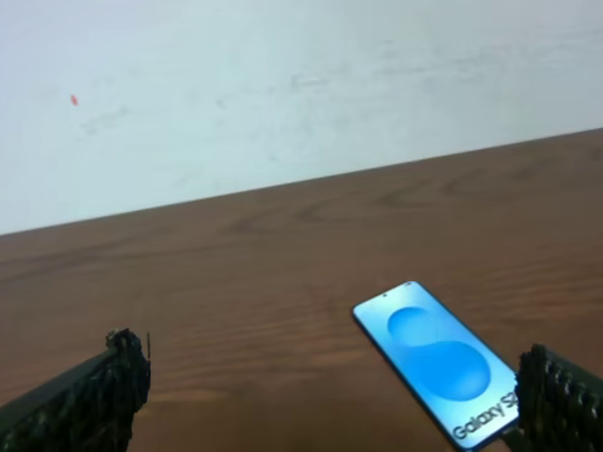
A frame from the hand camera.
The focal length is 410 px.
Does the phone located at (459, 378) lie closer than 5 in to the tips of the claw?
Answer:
no
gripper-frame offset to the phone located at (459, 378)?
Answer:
right 3.7 in; down 6.5 in; forward 6.0 in
